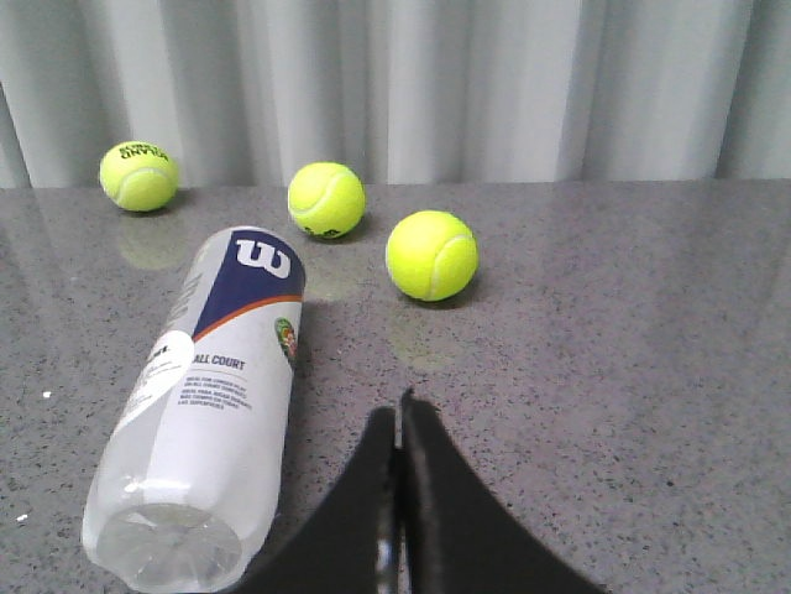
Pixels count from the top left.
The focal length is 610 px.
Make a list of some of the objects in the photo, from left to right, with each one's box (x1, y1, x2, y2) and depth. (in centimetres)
- white plastic bottle: [82, 226, 305, 593]; 22.5 cm
- yellow tennis ball: [99, 141, 178, 212]; 56.1 cm
- yellow tennis ball: [288, 162, 366, 239]; 51.4 cm
- yellow tennis ball: [386, 210, 478, 302]; 42.0 cm

